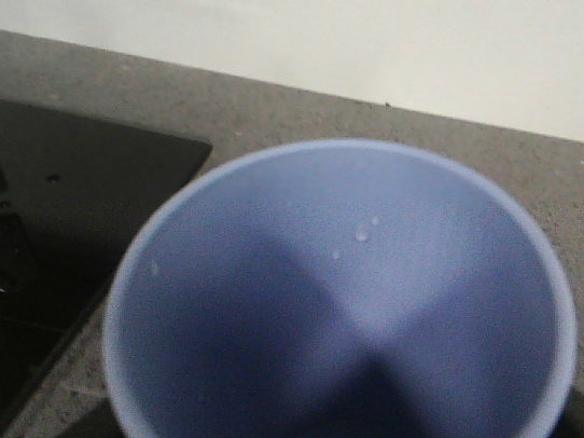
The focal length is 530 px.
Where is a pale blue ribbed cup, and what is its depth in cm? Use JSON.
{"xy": [339, 329], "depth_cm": 16.4}
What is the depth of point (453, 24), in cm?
37.3
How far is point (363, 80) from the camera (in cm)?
41.3
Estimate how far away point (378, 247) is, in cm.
14.8
